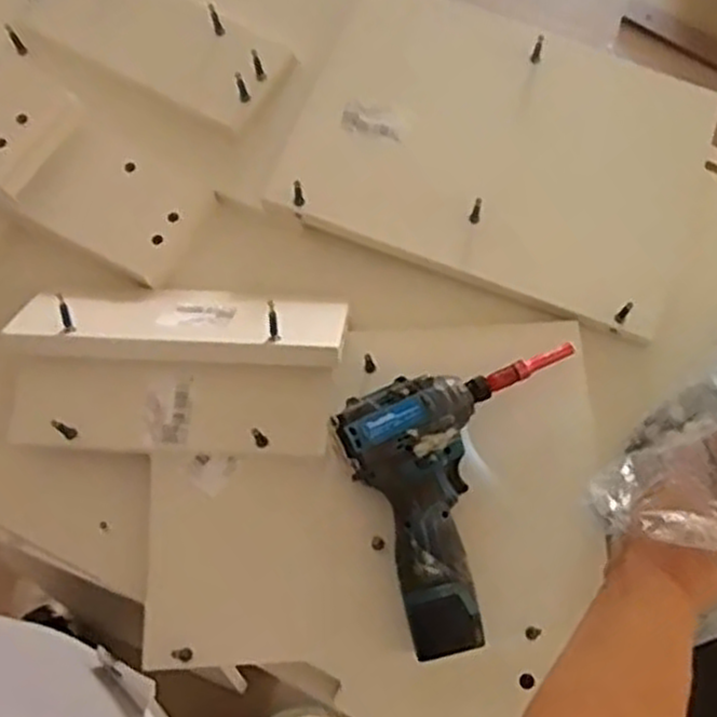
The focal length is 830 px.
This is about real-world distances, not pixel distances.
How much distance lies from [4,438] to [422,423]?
0.326m

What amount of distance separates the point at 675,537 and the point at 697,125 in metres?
0.436

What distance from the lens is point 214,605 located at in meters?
0.638

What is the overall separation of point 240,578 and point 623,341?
36.6cm

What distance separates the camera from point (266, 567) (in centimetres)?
63.9

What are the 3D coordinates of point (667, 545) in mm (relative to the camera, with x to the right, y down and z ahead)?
(189, 115, 488)

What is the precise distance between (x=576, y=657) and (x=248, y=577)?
27.4 cm

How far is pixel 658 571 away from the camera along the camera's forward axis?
481mm

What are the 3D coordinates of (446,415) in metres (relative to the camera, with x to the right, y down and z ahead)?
(0.065, 0.042, 0.606)

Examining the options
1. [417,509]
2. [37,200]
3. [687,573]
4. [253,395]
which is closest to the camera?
[687,573]

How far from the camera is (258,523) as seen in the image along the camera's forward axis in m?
0.649

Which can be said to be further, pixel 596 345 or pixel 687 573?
pixel 596 345

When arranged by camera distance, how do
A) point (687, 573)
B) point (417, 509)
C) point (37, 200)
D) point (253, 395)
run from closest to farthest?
point (687, 573) < point (417, 509) < point (253, 395) < point (37, 200)

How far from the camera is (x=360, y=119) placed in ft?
2.441

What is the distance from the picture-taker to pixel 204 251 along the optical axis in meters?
0.738

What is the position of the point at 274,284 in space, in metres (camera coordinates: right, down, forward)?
(-0.071, -0.062, 0.731)

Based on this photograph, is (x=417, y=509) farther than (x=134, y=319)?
No

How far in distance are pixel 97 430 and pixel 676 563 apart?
0.438 metres

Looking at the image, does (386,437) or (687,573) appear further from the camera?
(386,437)

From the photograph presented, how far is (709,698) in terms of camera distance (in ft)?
1.995

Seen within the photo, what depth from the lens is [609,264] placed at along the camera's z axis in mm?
717

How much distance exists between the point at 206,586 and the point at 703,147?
1.905 feet

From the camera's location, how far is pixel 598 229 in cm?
72.7
